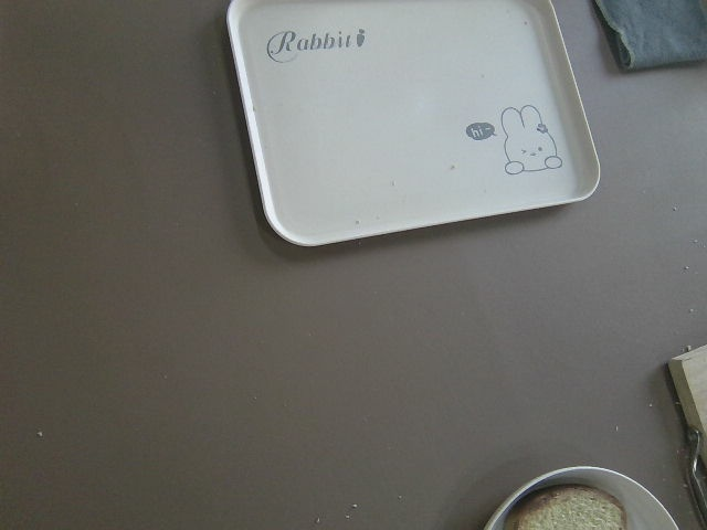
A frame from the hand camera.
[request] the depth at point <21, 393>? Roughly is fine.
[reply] Approx. 34 cm.
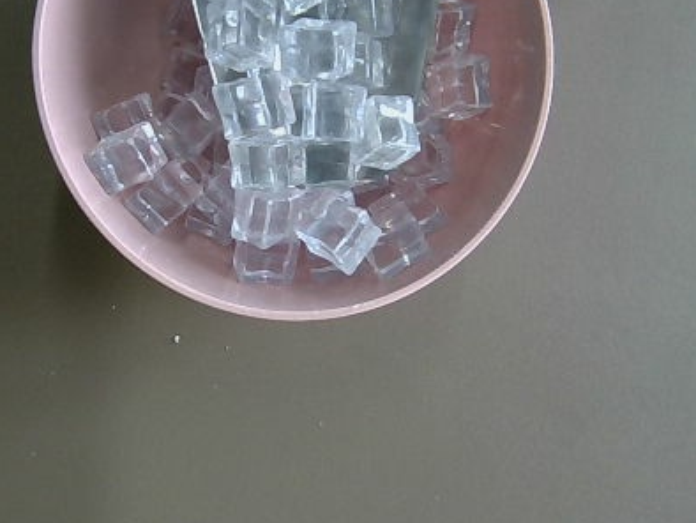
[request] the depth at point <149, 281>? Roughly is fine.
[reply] Approx. 40 cm.
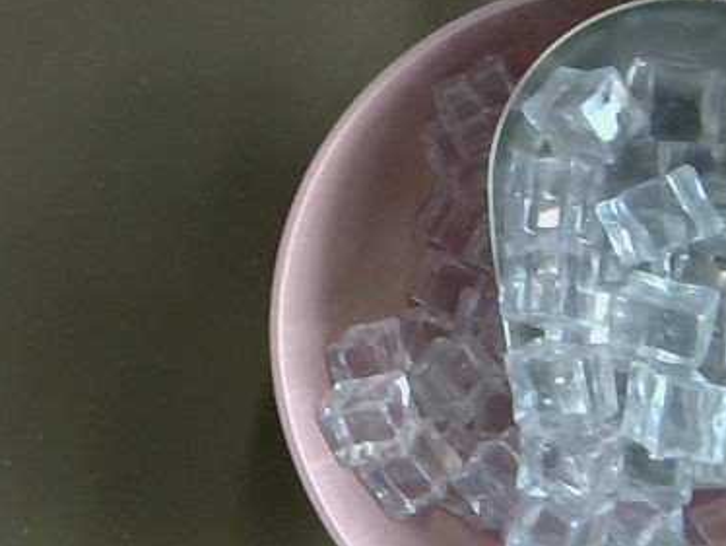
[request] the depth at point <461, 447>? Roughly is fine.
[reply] Approx. 29 cm.
